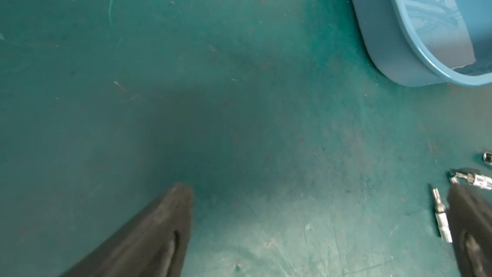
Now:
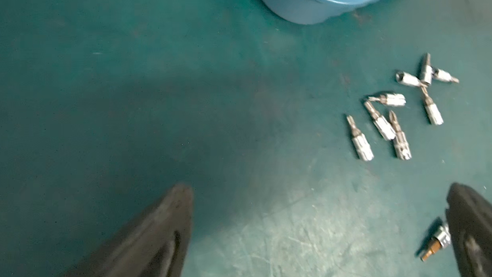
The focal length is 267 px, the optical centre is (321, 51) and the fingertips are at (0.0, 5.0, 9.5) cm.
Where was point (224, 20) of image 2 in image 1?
[333, 67]
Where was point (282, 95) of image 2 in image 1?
[375, 150]
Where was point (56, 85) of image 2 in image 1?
[202, 102]
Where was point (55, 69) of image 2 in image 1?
[203, 88]
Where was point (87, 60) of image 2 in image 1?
[226, 85]
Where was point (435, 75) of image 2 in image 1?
out of view
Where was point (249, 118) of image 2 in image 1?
[344, 167]
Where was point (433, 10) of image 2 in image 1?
out of view
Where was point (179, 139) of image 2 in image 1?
[284, 173]
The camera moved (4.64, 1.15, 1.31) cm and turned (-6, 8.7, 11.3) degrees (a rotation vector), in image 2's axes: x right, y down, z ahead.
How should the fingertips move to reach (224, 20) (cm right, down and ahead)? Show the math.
In image 1: (333, 67)
Lens distortion: small
Corrected for the turn = (333, 67) rotated by (6, -8.7, -11.3) degrees = (293, 40)
Shift in x = 293 - 224 = 69 px
Pixels from centre = 293 - 321 = -28 px
Depth = (focal length * move right - pixels from centre * move ahead) / shift = (267 * 4.64 - (-28) * 1.31) / 69 = (1238.88 - (-36.68)) / 69 = 1275.56 / 69 = 18.5 cm
Right of the camera ≈ -6.7 cm
Down from the camera ≈ -2.0 cm
From the fingertips = (right, down, depth) - fingertips = (-6.7, -2.0, 18.5) - (0.0, 5.0, 9.5) = (-6.7, -7.0, 9.0) cm
Is that point where the fingertips would close? no
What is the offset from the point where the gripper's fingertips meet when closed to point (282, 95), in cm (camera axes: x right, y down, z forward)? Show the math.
In image 1: (375, 150)
Lens distortion: small
Corrected for the turn = (375, 150) rotated by (6, -8.7, -11.3) degrees = (348, 110)
Shift in x = 348 - 282 = 66 px
Pixels from centre = 348 - 321 = 27 px
Depth = (focal length * move right - pixels from centre * move ahead) / shift = (267 * 4.64 - 27 * 1.31) / 66 = (1238.88 - 35.37) / 66 = 1203.51 / 66 = 18.2 cm
Right of the camera ≈ -2.6 cm
Down from the camera ≈ 2.8 cm
From the fingertips = (right, down, depth) - fingertips = (-2.6, 2.8, 18.2) - (0.0, 5.0, 9.5) = (-2.6, -2.2, 8.7) cm
Is that point where the fingertips would close? no
